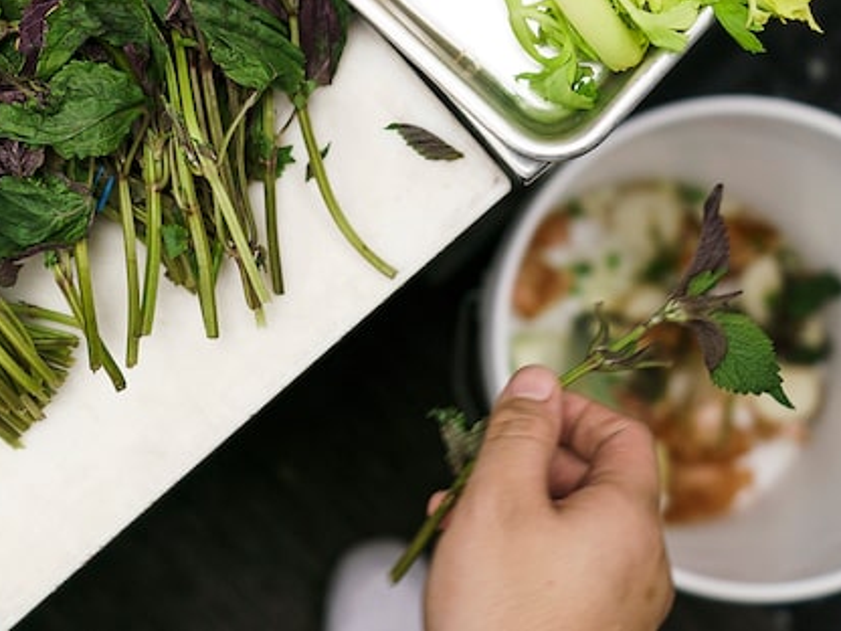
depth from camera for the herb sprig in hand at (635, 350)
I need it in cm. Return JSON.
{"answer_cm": 82.9}

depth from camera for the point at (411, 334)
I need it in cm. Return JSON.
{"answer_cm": 106.4}

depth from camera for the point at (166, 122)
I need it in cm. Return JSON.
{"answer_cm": 77.2}

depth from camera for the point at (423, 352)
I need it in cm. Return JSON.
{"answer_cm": 106.6}

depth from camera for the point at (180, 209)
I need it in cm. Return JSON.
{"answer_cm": 78.9}

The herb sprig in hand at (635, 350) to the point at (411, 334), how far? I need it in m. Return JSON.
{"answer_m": 0.254}

